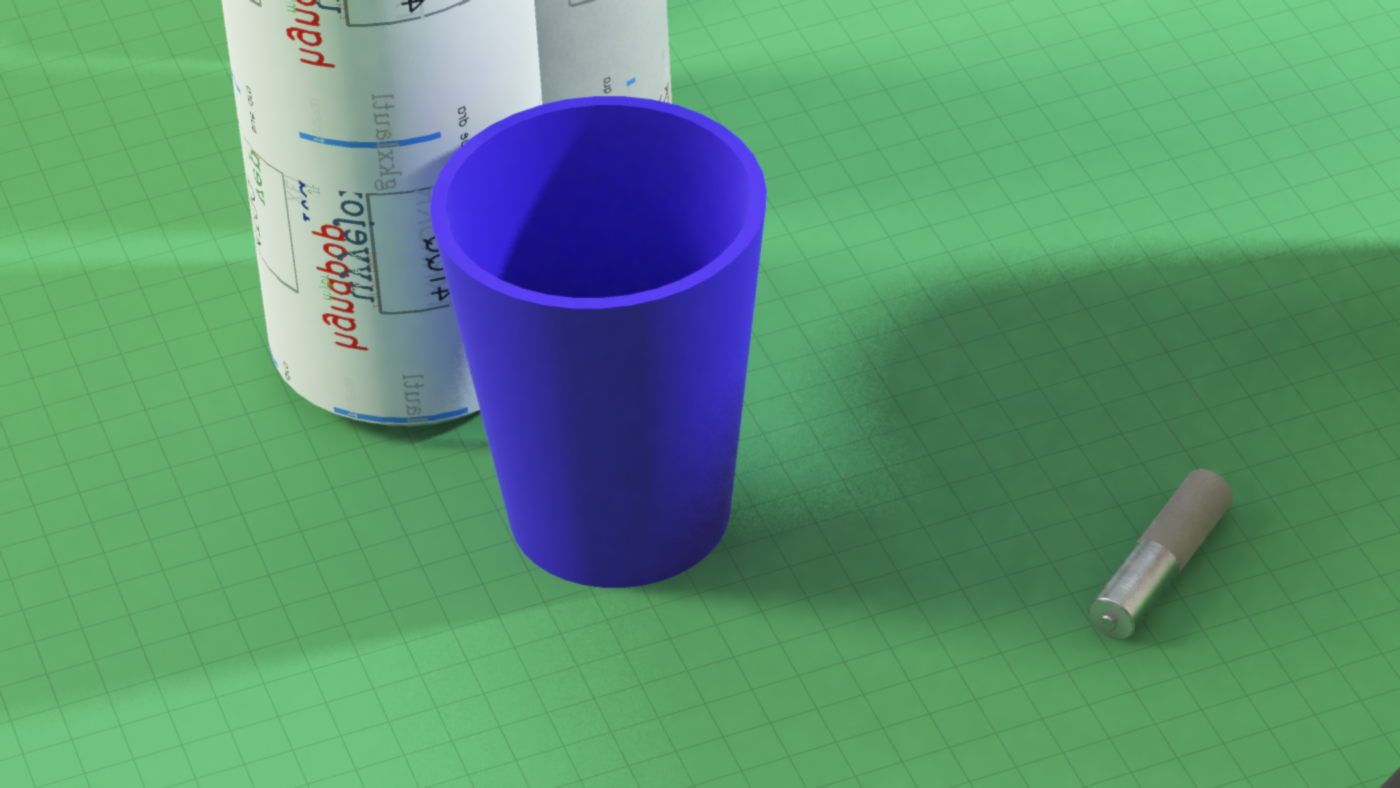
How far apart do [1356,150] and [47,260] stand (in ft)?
0.966

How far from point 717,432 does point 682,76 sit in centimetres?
16.8

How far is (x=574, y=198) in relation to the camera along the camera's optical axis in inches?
34.66

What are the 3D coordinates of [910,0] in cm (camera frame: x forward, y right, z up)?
(103.0, 5.0, 9.3)

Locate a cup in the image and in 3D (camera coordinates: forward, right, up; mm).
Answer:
(609, 374), at (836, -17, 4)

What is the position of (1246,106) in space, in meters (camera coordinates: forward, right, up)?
(0.995, 0.125, 0.066)

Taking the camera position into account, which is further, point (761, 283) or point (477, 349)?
point (761, 283)

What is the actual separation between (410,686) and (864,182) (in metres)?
0.182

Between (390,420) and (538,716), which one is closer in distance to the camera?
(538,716)

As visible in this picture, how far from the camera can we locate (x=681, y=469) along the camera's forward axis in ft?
2.832

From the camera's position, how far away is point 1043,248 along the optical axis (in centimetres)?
96.0

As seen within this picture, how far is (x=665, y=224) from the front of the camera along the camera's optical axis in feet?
2.892

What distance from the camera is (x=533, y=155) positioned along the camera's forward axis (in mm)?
871

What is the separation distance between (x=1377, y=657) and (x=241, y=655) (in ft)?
0.743

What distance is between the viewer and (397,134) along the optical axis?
86.4 centimetres

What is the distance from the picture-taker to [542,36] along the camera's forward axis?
0.937 m

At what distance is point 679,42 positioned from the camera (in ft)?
3.350
